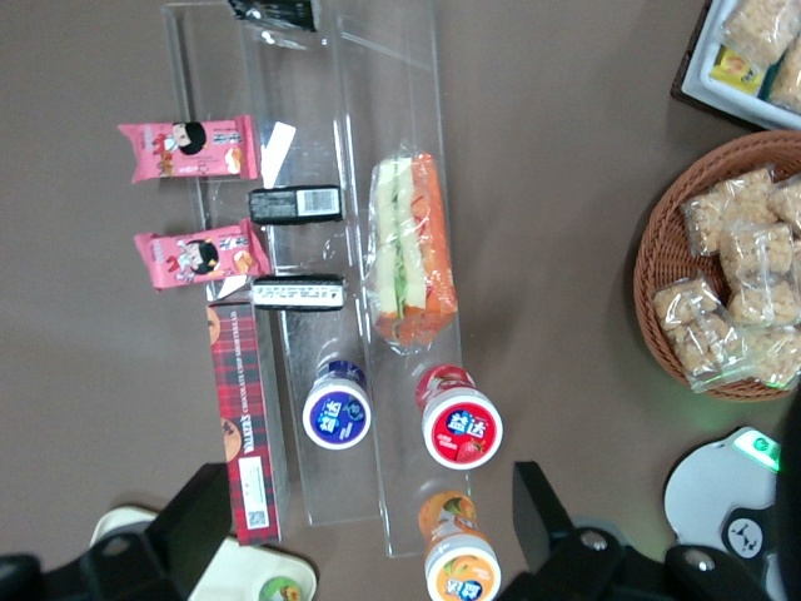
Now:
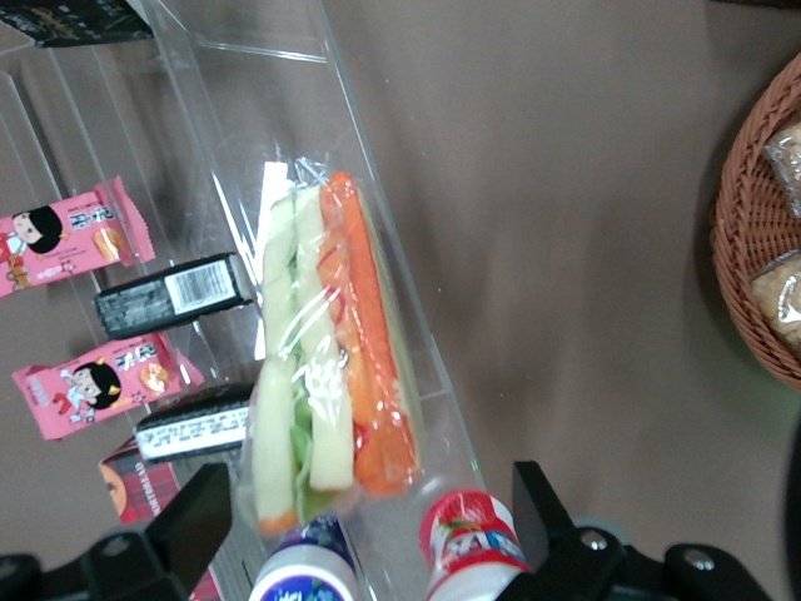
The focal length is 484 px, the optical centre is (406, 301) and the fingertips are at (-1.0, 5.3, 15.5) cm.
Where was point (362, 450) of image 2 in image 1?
[429, 297]
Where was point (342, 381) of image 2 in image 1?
[423, 264]
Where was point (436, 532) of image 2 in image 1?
[432, 381]
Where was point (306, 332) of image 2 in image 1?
[404, 237]
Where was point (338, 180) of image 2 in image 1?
[424, 158]
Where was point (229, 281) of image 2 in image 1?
[337, 202]
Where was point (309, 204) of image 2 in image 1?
[408, 168]
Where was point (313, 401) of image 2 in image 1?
[408, 268]
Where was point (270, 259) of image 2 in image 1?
[383, 194]
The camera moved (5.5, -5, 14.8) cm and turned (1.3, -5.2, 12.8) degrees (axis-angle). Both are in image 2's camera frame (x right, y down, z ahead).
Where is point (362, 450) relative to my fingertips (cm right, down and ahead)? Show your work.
Same point in image 1: (429, 297)
Lens distortion: small
Without the rotation = (429, 297) rotated by (-1.3, 5.2, -12.8) degrees = (473, 298)
Parallax in y = 298 - 450 = -152 px
Pixels from centre = 298 - 301 = -3 px
Depth = (focal length · move down - pixels from centre · move ahead) / parallax = (484 · (-5) - (-3) · 14.8) / (-152) = (-2420 - (-44.4)) / (-152) = -2375.6 / (-152) = 15.6 cm
Right of the camera = (x - centre x) · depth / focal length = (362 - 406) · 15.6 / 484 = -1.4 cm
Down from the camera = (y - centre y) · depth / focal length = (450 - 301) · 15.6 / 484 = 4.8 cm
From the fingertips = (right, down, depth) - fingertips = (-1.4, 4.8, 15.6) - (-1.0, 5.3, 15.5) = (-0.4, -0.5, 0.1) cm
Between the fingers? yes
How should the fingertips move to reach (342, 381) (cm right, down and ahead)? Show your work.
Same point in image 1: (423, 264)
Lens distortion: small
Without the rotation = (423, 264) rotated by (-1.3, 5.2, -12.8) degrees = (459, 267)
Parallax in x = 459 - 342 = 117 px
Pixels from centre = 459 - 406 = 53 px
Depth = (focal length · move right - pixels from centre · move ahead) / parallax = (484 · 5.5 - 53 · 14.8) / 117 = (2662 - 784.4) / 117 = 1877.6 / 117 = 16.0 cm
Right of the camera = (x - centre x) · depth / focal length = (342 - 406) · 16.0 / 484 = -2.1 cm
Down from the camera = (y - centre y) · depth / focal length = (381 - 301) · 16.0 / 484 = 2.6 cm
From the fingertips = (right, down, depth) - fingertips = (-2.1, 2.6, 16.0) - (-1.0, 5.3, 15.5) = (-1.1, -2.7, 0.5) cm
Between the fingers? no
